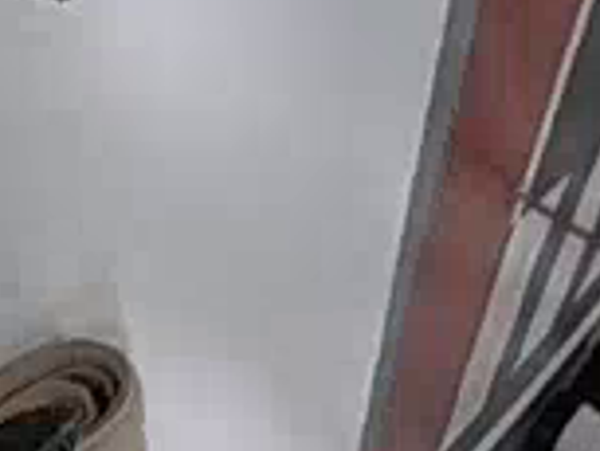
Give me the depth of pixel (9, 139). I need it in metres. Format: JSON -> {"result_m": 0.323}
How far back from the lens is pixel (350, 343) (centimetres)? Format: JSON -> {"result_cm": 70.6}
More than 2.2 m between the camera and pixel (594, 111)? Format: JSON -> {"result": true}
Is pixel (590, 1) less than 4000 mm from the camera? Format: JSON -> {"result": true}
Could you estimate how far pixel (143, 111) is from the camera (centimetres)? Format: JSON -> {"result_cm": 36.7}
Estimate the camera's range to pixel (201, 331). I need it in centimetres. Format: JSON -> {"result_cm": 50.6}
